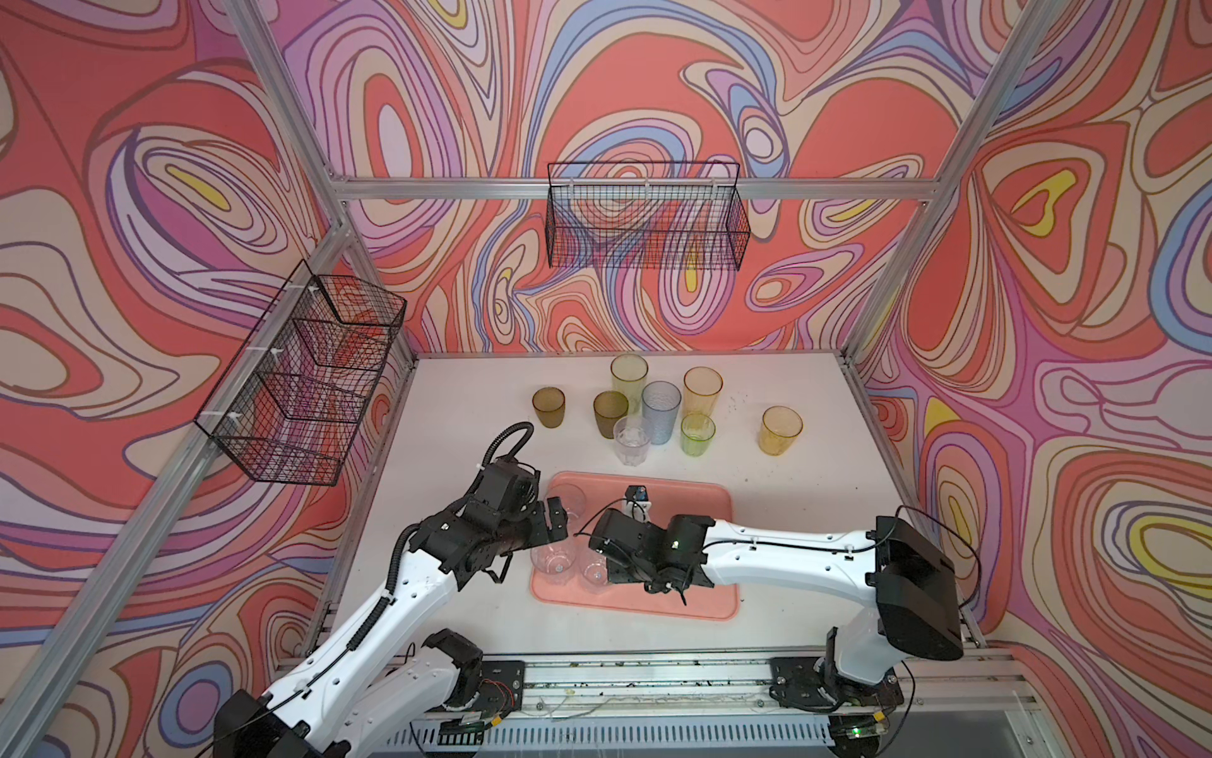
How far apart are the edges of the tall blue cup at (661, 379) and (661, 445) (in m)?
0.15
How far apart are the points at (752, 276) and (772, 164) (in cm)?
25.8
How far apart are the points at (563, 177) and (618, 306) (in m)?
0.34
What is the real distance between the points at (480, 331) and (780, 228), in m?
0.76
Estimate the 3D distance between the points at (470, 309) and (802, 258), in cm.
80.3
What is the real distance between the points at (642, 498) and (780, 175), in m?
0.69
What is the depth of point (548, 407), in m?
1.02
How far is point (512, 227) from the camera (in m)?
1.00
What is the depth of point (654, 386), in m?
0.98
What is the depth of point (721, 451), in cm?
104.1
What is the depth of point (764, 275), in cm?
109.7
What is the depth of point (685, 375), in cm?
100.0
